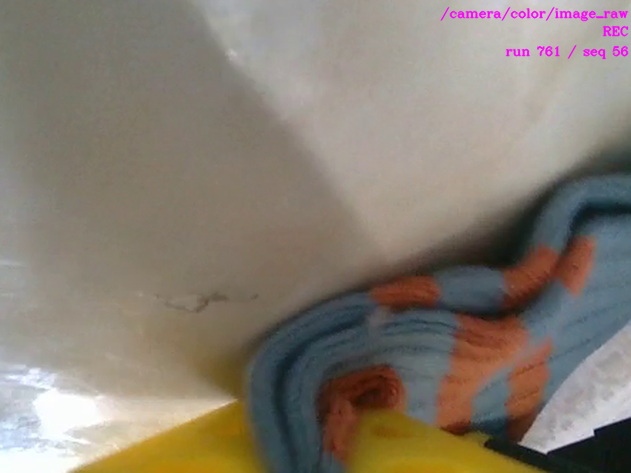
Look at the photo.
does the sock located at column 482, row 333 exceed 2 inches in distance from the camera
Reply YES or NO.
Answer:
YES.
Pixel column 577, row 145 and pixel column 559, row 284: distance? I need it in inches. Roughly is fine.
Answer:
The vector from pixel column 577, row 145 to pixel column 559, row 284 has a length of 1 inch.
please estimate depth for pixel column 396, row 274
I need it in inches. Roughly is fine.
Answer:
Pixel column 396, row 274 appears at a camera distance of 3 inches.
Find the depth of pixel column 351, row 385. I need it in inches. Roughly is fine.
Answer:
The z-distance from the camera to pixel column 351, row 385 is 3 inches.
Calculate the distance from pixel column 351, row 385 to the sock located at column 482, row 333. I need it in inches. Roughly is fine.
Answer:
The distance from pixel column 351, row 385 to the sock located at column 482, row 333 is 1 inch.
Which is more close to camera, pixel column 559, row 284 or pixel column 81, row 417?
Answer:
Measured from the camera, the closer of pixel column 559, row 284 and pixel column 81, row 417 is pixel column 81, row 417.
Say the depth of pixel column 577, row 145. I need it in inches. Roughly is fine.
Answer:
The photo places pixel column 577, row 145 at a depth of 3 inches.
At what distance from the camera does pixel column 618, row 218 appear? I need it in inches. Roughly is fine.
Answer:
Seen from the camera, pixel column 618, row 218 lies at a depth of 4 inches.
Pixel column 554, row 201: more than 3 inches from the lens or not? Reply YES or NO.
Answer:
YES.
